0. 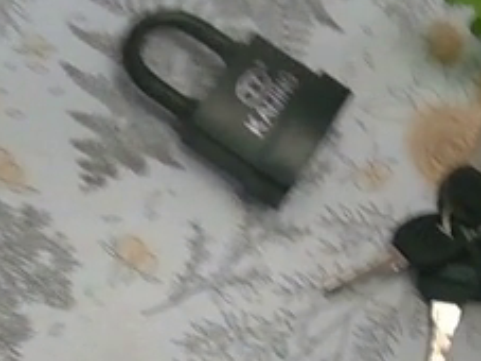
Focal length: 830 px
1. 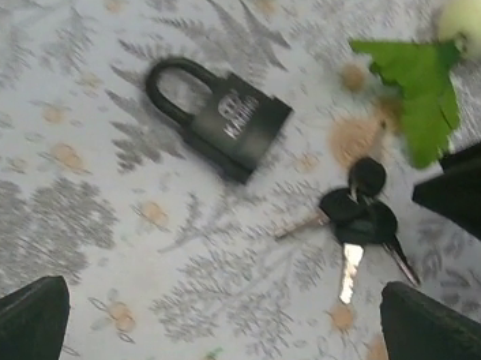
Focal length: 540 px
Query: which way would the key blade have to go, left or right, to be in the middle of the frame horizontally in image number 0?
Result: Left
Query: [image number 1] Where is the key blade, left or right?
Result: Right
